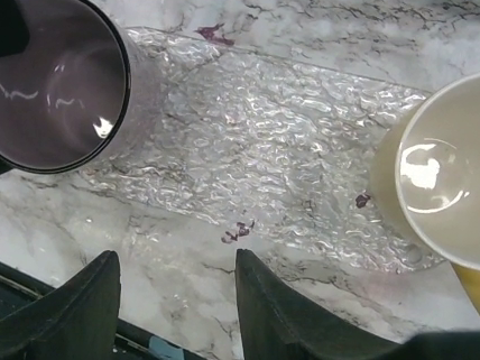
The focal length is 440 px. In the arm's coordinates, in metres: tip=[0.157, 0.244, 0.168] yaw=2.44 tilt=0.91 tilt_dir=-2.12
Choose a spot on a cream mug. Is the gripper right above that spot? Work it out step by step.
Cream mug: pixel (461, 172)
Going straight down, the gripper lands at: (231, 236)
Gap right in the image: about 0.144 m
Gap up in the image: about 0.038 m
Image right, in the arm's axes = (cos(yaw), sin(yaw)) = (cos(2.44), sin(2.44)) = (-0.764, 0.645)
Image up, in the arm's axes = (-sin(yaw), cos(yaw)) = (-0.645, -0.764)
Move = gap right * image right + gap up * image up = 0.144 * (-0.764, 0.645) + 0.038 * (-0.645, -0.764) = (-0.135, 0.064) m
Goal = tip + move = (0.157, 0.244) + (-0.135, 0.064) = (0.022, 0.308) m
Length of the move = sqrt((-0.135)^2 + 0.064^2) = 0.149 m
Lined up (within 0.02 m)? 0.149 >= 0.02, so no
